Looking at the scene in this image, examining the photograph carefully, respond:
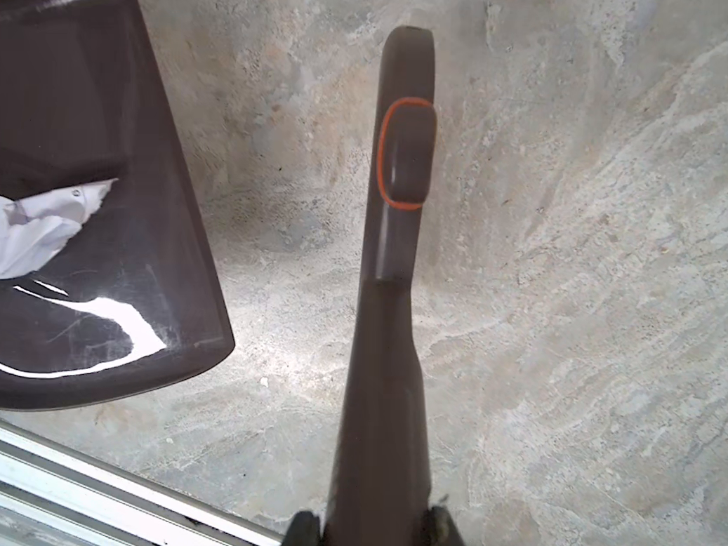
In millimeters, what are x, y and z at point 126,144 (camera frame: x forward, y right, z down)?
(201, -102, -51)

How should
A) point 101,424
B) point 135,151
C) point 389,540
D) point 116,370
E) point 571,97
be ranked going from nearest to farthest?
point 389,540 → point 135,151 → point 116,370 → point 571,97 → point 101,424

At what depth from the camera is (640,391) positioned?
32.9 centimetres

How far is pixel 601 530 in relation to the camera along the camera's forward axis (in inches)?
13.69

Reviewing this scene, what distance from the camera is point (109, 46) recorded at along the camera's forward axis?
0.632 ft

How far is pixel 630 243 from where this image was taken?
12.24 inches

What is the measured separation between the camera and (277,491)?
0.347 meters

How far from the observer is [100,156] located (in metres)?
0.200

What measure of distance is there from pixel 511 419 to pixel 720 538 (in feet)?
0.585

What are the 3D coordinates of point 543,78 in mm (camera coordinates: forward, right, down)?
(294, 111, -112)

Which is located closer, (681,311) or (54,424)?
(681,311)

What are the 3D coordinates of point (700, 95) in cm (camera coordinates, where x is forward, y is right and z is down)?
(29.4, 20.8, -10.2)

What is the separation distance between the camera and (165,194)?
0.678ft

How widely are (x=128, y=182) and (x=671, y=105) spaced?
31.3cm

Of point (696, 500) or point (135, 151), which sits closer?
point (135, 151)

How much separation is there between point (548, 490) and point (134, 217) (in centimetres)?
32.0

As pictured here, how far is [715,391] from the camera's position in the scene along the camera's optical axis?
32.8cm

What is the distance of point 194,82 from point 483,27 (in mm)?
183

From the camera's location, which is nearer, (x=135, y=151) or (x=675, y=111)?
(x=135, y=151)

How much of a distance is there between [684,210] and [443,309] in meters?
0.166

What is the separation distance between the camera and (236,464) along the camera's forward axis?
0.344m

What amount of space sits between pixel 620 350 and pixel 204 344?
0.270 meters

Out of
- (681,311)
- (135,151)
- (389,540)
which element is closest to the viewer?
(389,540)
